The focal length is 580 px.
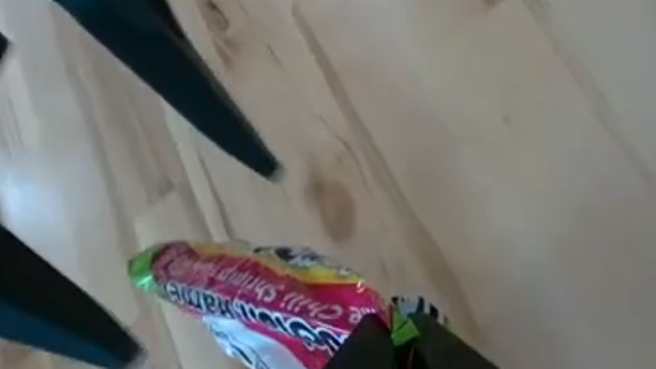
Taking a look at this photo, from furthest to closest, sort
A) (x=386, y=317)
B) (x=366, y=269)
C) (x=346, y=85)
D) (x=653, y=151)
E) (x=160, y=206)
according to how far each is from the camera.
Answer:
1. (x=160, y=206)
2. (x=346, y=85)
3. (x=366, y=269)
4. (x=653, y=151)
5. (x=386, y=317)

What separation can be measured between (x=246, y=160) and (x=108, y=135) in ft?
0.720

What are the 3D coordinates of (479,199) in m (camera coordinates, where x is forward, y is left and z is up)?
(0.227, -0.060, -0.006)

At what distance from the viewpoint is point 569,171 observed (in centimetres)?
21.3

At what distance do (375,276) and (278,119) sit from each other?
0.090 metres

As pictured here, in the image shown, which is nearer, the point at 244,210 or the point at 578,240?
the point at 578,240

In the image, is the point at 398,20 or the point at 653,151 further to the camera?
the point at 398,20

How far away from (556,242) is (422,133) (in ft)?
0.232

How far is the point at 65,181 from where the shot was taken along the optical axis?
1.135 feet

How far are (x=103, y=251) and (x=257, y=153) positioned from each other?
212mm

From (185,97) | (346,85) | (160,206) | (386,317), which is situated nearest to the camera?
(386,317)

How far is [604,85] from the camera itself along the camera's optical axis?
21.3 cm

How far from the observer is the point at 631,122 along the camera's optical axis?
0.206 metres

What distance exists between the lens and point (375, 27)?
26.4 cm

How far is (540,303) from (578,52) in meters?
0.095

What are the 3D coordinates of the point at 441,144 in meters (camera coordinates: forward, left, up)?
(0.239, -0.047, 0.016)

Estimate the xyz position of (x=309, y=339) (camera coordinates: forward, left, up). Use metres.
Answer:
(0.120, 0.004, -0.033)

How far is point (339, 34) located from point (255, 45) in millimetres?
47

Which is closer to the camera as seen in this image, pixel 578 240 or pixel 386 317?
pixel 386 317

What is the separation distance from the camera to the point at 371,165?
0.829 feet

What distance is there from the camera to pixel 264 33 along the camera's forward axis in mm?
294

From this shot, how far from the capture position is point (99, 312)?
149 mm

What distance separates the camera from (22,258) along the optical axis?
0.152 meters
